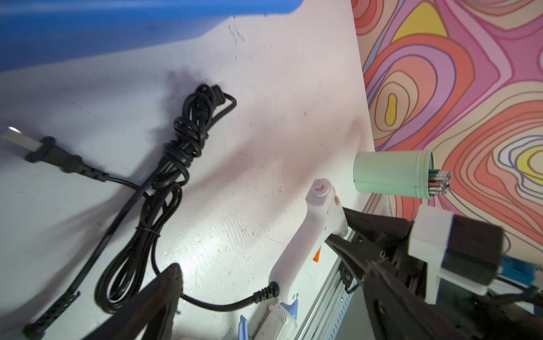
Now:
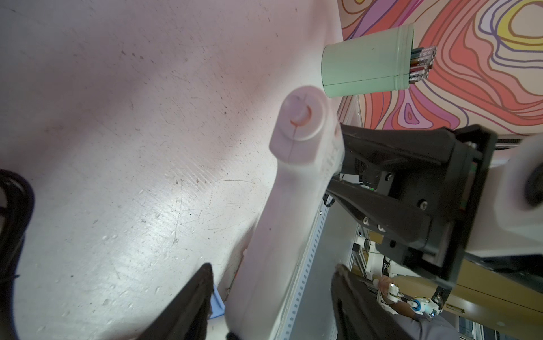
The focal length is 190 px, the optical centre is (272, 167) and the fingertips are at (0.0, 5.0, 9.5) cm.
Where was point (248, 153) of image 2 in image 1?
[288, 222]
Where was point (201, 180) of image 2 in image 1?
[255, 233]
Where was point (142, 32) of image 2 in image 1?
[250, 143]
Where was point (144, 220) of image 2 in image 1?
[217, 249]
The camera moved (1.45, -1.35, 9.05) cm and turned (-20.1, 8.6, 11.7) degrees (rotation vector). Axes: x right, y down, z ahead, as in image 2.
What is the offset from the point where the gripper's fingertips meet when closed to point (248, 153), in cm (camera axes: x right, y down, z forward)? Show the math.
Match in image 1: (288, 222)
Lens distortion: small
Without the rotation = (288, 222) rotated by (20.1, -8.6, -11.7) degrees = (263, 153)
Disparity in x = 263 - 248 = 15 px
Pixels from centre = 263 - 272 = -9 px
Depth = (focal length × move right - pixels from centre × move ahead) / disparity = (190 × 1.45 - (-9) × 9.05) / 15 = (275.5 - (-81.45)) / 15 = 356.95 / 15 = 23.8 cm
Right of the camera ≈ -3.0 cm
Down from the camera ≈ -1.6 cm
Offset = (right, down, depth) - fingertips = (-3.0, -1.6, 23.8) - (0.0, 5.0, 9.5) = (-3.0, -6.6, 14.3) cm
Between the fingers? no
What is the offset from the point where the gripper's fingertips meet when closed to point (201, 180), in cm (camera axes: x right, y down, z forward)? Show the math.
Match in image 1: (255, 233)
Lens distortion: small
Without the rotation = (255, 233) rotated by (20.1, -8.6, -11.7) degrees = (234, 170)
Disparity in x = 234 - 201 = 33 px
Pixels from centre = 234 - 272 = -38 px
Depth = (focal length × move right - pixels from centre × move ahead) / disparity = (190 × 1.45 - (-38) × 9.05) / 33 = (275.5 - (-343.9)) / 33 = 619.4 / 33 = 18.8 cm
Right of the camera = (x - centre x) × depth / focal length = (201 - 272) × 18.8 / 190 = -7.0 cm
Down from the camera = (y - centre y) × depth / focal length = (180 - 167) × 18.8 / 190 = 1.3 cm
Offset = (right, down, depth) - fingertips = (-7.0, 1.3, 18.8) - (0.0, 5.0, 9.5) = (-7.0, -3.7, 9.3) cm
Between the fingers? no
